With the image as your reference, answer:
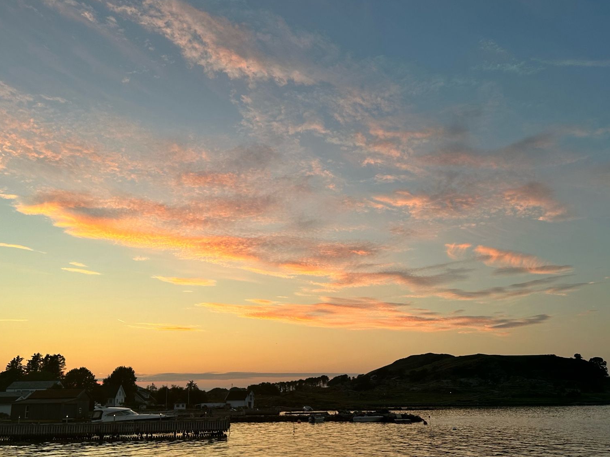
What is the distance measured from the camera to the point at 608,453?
250 feet

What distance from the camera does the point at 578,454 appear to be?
74.4m

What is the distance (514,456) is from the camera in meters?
71.4

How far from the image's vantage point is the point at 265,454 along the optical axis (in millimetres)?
70822

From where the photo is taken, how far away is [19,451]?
67.1m

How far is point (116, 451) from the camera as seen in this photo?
70.6 meters

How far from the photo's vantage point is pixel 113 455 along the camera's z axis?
6611 centimetres

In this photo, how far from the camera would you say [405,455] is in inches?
2854

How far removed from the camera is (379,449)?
259ft
